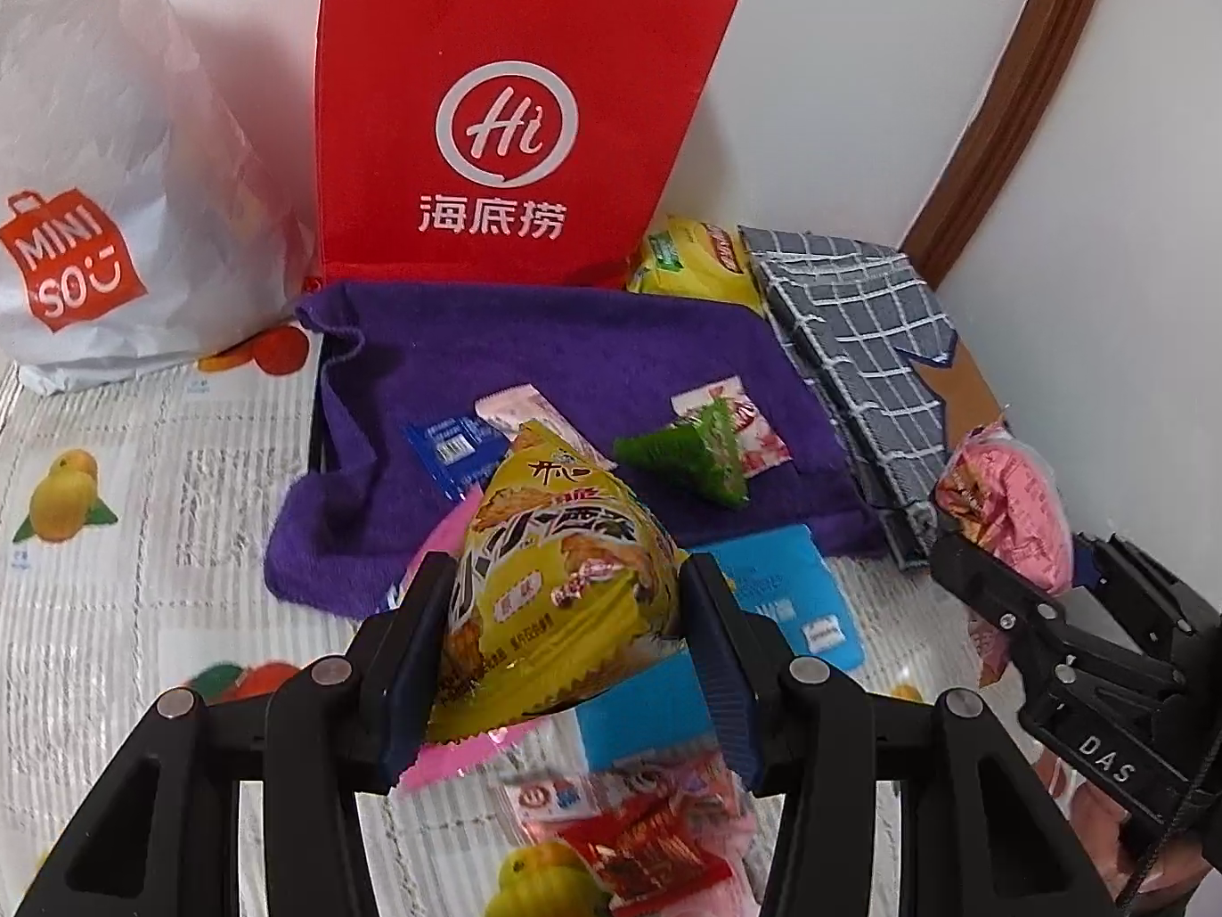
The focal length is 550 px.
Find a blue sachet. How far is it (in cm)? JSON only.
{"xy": [458, 447], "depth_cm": 29.6}
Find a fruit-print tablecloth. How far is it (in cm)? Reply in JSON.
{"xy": [114, 611], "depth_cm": 19.9}
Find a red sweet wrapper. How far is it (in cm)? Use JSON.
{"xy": [639, 867], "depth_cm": 16.0}
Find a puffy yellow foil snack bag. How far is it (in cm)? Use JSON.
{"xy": [558, 574], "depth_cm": 9.0}
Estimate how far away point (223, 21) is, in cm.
23.8
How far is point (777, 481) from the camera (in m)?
0.352
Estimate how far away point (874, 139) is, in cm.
46.4
